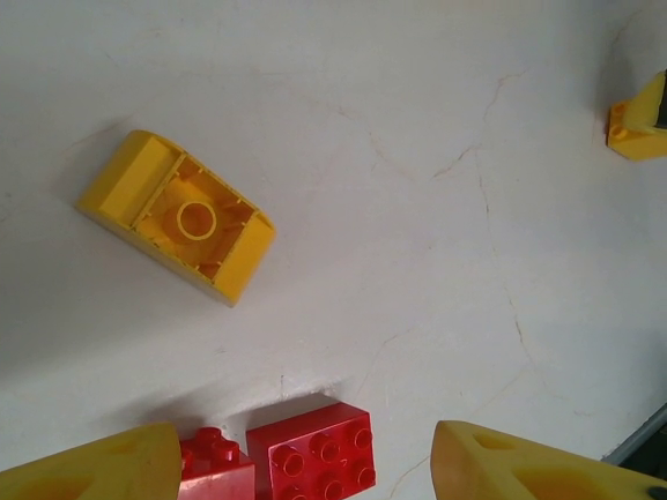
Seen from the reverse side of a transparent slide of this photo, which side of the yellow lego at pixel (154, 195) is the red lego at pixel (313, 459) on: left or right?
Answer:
Left.
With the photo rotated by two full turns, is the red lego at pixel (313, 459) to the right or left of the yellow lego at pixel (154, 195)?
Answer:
Right.
